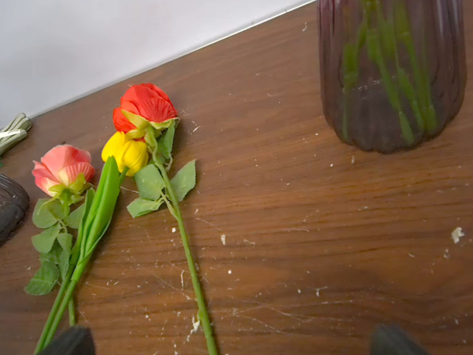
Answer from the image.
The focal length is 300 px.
sideways move to the thin leafy rose stem at [170, 190] (inches): left: 2
the pink rose at [66, 163] offset from the jaw tips along pointing direction (inches): 11
the pink rose at [66, 163] left-right offset from the jaws (inches): left: 8
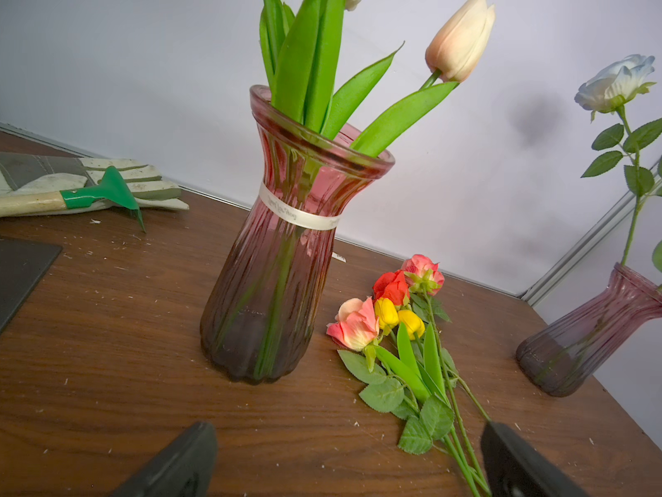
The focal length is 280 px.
sideways move to the yellow tulip at [415, 326] (inches): right: 4
the yellow tulip at [415, 326] offset from the jaw tips along pointing direction (inches): 9
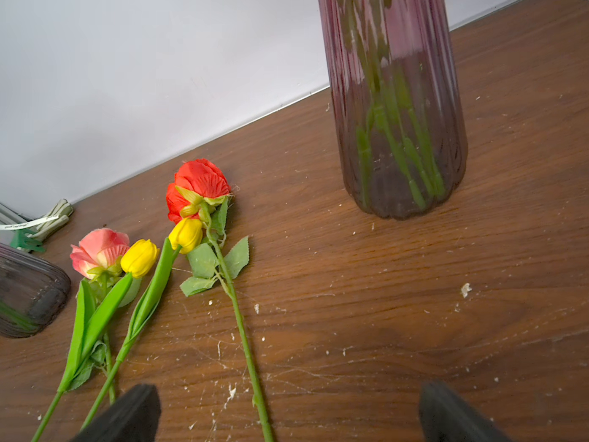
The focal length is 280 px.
sideways move to the thin leafy rose stem at [225, 278] (inches): left: 2
the yellow tulip at [138, 261] offset from the jaw tips along pointing direction (inches): 9
